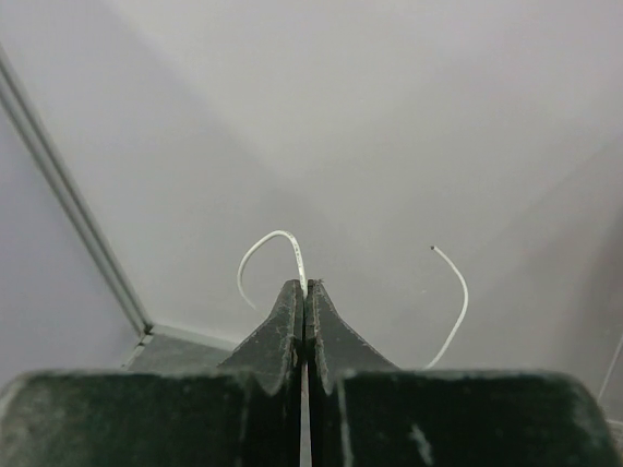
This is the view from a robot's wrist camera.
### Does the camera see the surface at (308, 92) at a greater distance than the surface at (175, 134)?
nope

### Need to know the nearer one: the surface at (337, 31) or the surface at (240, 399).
surface at (240, 399)

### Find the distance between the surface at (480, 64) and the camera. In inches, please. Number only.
16.0

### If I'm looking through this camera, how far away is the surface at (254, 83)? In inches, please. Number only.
20.0

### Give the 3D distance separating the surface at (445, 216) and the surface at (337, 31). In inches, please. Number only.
9.6

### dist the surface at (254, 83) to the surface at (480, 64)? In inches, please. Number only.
9.9

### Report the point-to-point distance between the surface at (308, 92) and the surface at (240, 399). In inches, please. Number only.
19.3

